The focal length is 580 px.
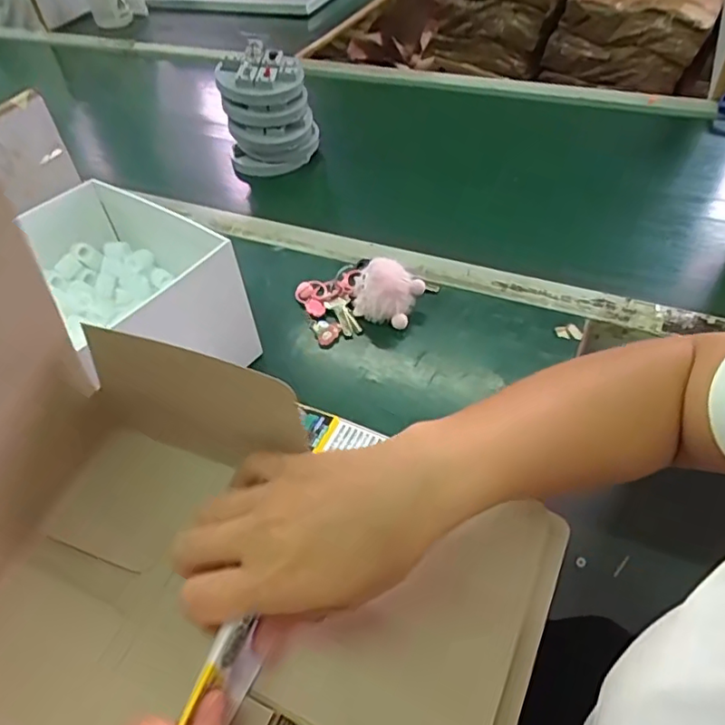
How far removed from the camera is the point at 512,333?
0.505 metres

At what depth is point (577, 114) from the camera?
815mm

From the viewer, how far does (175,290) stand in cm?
45.2

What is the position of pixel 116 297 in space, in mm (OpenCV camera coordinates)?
(-221, -58, 521)

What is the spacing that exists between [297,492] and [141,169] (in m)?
1.402

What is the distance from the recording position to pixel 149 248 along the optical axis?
51.6 centimetres

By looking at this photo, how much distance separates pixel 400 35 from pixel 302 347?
4.334 feet

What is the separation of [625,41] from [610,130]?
1.462m

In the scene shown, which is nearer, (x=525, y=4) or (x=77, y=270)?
(x=77, y=270)

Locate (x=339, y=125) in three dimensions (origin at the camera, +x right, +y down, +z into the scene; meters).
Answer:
(-0.043, -0.443, 1.082)

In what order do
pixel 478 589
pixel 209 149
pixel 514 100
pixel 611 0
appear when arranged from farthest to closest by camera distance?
1. pixel 611 0
2. pixel 209 149
3. pixel 514 100
4. pixel 478 589

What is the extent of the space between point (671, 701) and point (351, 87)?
98.8 cm

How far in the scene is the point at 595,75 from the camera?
6.803 feet

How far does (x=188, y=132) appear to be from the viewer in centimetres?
134.3

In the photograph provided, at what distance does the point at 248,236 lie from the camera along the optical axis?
0.632 meters

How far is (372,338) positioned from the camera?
51.1 cm

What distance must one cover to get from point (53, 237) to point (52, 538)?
0.301 m

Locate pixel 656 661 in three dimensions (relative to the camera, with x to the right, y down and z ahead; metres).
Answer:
(0.111, 0.113, 0.219)

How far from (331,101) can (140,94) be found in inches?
20.23

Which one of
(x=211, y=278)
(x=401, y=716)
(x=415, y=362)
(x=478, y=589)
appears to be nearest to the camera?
(x=401, y=716)

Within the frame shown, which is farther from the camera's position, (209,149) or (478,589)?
(209,149)

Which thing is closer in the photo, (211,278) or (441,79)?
(211,278)

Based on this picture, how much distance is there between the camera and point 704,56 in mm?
1801
